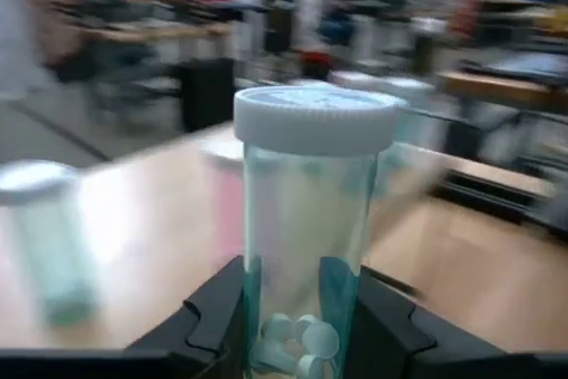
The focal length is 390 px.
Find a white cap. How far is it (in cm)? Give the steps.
Location: (294, 120)
Edges: (235, 117), (394, 125)
Size in pixels = sqrt((394 - 235)**2 + (125 - 117)**2) = 159 px
Real size ~ 2.6 cm
Depth = focal length * real size / size in pixels = 390 * 2.6 / 159 = 6.4 cm
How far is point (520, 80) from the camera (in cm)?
136.7
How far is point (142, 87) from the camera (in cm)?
346.0
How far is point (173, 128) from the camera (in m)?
3.359
